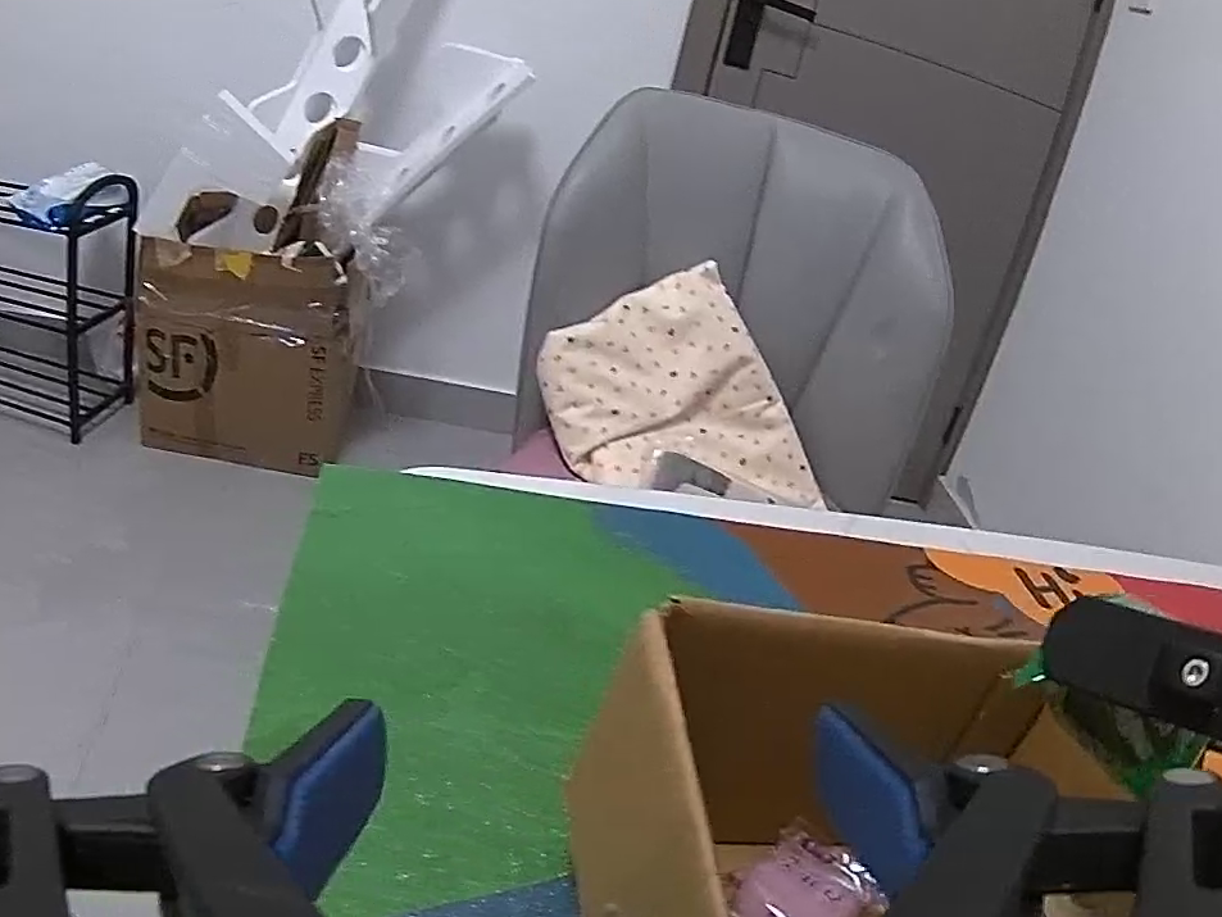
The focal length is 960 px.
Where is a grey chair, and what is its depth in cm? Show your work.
Pixel: (743, 299)
Edges: (537, 250), (952, 345)
Span in pixels = √((952 − 537)² + (345 − 250)²) = 426 px
Physical span ≈ 46.6 cm
Distance from the camera = focal length × physical span ÷ span in pixels = 960 × 46.6 ÷ 426 = 105.0 cm
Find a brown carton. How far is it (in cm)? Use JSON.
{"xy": [242, 376], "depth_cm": 164.1}
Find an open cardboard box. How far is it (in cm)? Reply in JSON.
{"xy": [653, 788], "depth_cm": 22.2}
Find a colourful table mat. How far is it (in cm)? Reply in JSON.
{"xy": [460, 659], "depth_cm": 38.0}
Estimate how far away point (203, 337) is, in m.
1.598
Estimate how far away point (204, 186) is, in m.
1.534
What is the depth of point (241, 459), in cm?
173.1
